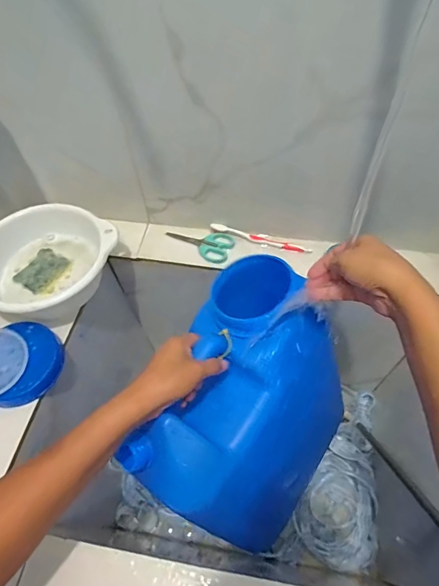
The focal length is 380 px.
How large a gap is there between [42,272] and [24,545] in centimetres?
40.3

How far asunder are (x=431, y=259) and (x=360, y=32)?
1.251 feet

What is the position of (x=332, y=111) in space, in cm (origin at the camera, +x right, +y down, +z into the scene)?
(14.7, -23.5, 49.8)

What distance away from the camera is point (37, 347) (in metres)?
0.56

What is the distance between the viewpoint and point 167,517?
783mm

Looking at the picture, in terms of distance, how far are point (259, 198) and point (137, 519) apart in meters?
0.68

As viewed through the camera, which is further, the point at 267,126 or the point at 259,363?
the point at 267,126

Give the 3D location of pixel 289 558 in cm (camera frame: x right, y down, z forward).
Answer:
(13.4, 50.4, 73.1)

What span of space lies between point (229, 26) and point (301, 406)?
1.615ft

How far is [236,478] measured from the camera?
0.44 metres

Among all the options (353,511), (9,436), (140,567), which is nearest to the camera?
(140,567)

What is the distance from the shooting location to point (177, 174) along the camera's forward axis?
2.037 feet

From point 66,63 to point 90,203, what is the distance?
0.24 m

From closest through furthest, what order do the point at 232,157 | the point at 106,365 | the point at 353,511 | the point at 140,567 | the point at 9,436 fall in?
the point at 140,567 → the point at 9,436 → the point at 232,157 → the point at 106,365 → the point at 353,511

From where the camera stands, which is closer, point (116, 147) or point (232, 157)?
point (232, 157)

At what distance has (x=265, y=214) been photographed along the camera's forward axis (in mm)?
648

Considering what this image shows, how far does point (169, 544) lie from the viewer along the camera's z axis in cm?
74.7

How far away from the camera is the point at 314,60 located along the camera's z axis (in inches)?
18.44

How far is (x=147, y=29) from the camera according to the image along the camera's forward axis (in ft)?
1.50

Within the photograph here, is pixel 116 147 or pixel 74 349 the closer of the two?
pixel 74 349

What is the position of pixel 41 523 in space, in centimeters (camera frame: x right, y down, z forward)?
(-15.6, 20.1, 33.5)

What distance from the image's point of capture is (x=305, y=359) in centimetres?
48.2

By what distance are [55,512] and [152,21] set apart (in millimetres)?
532
